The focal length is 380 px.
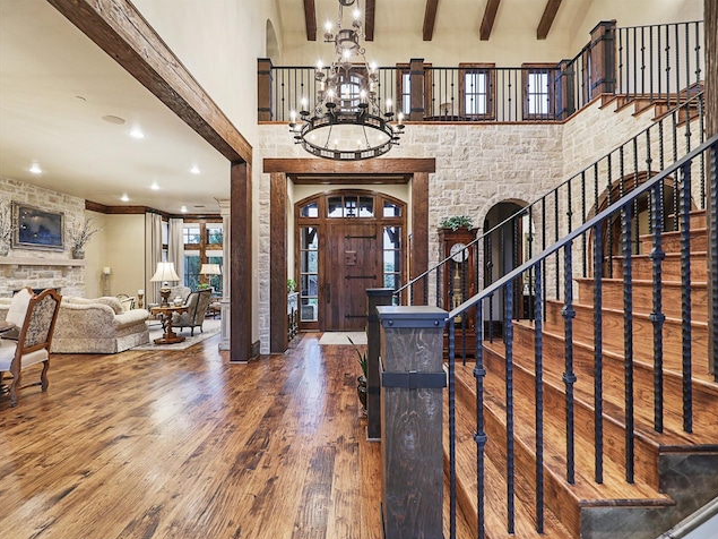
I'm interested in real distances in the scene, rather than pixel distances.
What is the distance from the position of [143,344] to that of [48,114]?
11.6 ft

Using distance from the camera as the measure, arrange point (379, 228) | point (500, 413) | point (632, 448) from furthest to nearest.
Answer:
point (379, 228) → point (500, 413) → point (632, 448)

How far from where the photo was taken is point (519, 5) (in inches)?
296

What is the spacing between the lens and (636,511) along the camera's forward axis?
1.35 metres

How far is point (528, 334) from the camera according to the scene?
2951 millimetres

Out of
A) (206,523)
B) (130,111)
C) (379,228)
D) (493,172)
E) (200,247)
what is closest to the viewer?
(206,523)

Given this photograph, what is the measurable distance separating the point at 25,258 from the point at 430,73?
831 centimetres

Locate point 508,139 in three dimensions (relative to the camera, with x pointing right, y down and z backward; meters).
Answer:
(2.16, -1.87, -5.48)

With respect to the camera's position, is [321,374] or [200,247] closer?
[321,374]

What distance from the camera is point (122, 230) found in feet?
31.2

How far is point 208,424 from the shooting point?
9.50 ft

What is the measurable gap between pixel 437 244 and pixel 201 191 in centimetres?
532

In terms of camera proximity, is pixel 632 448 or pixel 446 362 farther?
pixel 446 362

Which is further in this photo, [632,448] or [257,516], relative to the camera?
[257,516]

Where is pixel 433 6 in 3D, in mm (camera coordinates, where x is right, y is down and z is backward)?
(1430, -5034, -7284)

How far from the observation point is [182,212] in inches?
413

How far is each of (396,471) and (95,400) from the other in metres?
3.40

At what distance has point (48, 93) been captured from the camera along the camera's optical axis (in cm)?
363

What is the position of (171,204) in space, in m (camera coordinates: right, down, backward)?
(-4.66, -1.61, -9.43)

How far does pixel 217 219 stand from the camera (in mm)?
10784

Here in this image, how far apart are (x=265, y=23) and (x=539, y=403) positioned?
6630 mm

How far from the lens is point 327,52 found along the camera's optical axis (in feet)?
26.0

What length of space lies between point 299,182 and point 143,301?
5542 mm
